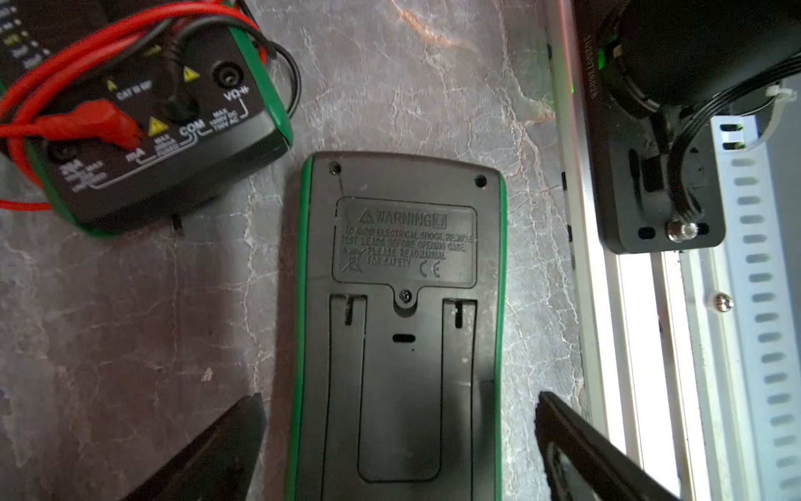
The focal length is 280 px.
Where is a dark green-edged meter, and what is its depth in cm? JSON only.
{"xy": [401, 234], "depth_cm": 12.0}
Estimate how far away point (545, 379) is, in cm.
14.8
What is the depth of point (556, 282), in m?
0.15
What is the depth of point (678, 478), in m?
0.15
